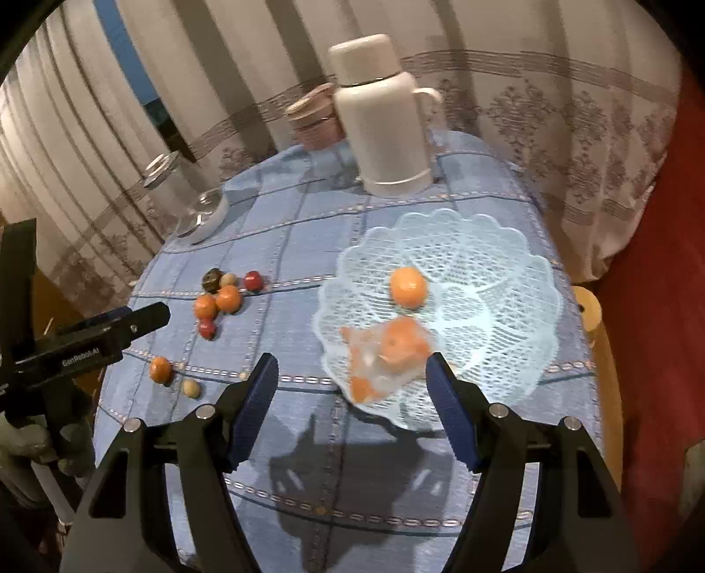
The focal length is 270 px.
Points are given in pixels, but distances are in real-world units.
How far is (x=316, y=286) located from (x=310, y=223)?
0.128m

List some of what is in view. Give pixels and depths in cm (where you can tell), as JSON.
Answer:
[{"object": "pale blue lattice basket", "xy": [498, 247], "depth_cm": 24.5}, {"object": "clear plastic bag", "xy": [384, 353]}]

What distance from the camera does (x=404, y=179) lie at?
376 mm

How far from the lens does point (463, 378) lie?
216mm

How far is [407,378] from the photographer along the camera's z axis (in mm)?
206

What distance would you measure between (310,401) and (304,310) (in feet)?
0.368

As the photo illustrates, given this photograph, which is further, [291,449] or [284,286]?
[284,286]

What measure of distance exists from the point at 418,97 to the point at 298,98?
0.310 m

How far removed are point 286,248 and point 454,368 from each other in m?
0.291

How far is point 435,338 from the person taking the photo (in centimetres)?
24.9

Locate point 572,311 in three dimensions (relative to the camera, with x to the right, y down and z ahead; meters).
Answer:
(0.238, 0.024, 0.217)

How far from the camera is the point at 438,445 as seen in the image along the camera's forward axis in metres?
0.192

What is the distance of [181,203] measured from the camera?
523 millimetres

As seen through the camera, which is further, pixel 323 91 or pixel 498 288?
pixel 323 91

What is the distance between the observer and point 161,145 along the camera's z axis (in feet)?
1.821

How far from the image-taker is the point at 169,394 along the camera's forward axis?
311 mm

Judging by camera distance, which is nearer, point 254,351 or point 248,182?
point 254,351

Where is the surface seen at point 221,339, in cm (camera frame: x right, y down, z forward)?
(-17.7, 7.0, 34.2)
